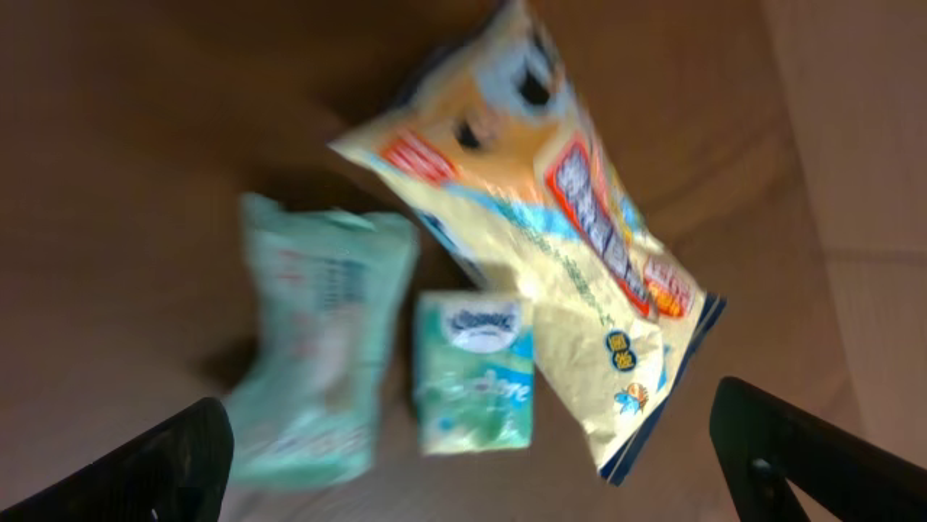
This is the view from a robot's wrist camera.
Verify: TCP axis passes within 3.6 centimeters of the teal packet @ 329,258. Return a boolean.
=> false
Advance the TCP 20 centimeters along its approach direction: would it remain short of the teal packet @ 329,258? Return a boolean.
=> false
